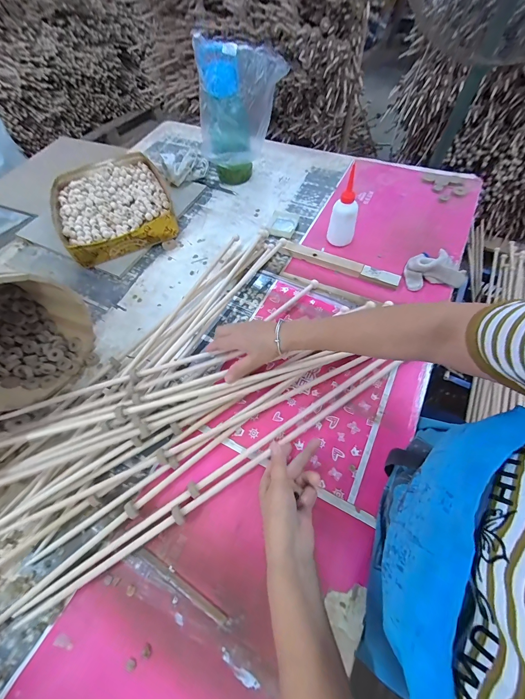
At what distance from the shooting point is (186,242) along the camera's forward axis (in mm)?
734

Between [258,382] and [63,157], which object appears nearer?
[258,382]

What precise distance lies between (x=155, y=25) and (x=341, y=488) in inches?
73.51

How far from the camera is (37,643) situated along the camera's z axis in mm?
364

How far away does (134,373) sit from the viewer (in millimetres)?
506

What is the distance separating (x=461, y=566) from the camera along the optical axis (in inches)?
8.00

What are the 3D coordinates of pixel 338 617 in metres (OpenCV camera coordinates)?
(0.095, 0.336, 0.361)

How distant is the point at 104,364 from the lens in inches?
21.89

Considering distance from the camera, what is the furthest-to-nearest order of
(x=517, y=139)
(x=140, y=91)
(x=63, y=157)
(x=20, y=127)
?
(x=140, y=91) > (x=20, y=127) > (x=63, y=157) > (x=517, y=139)

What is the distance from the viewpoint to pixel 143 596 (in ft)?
1.25

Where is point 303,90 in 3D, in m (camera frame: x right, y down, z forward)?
(0.158, -1.013, 1.099)

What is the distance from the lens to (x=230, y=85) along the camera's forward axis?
659mm

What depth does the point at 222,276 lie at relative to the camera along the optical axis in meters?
0.67

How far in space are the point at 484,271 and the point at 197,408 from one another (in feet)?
3.31

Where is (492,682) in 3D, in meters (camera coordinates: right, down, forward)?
(0.133, 0.194, 0.169)

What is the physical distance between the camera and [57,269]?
0.71 metres

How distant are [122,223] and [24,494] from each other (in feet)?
2.06

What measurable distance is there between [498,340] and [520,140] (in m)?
1.32

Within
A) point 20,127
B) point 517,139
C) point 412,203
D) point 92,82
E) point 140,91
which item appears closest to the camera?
point 412,203

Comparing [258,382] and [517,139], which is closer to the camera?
[258,382]

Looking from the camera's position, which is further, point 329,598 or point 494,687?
point 329,598

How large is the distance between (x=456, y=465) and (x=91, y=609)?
47.7cm

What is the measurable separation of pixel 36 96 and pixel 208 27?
4.306 feet
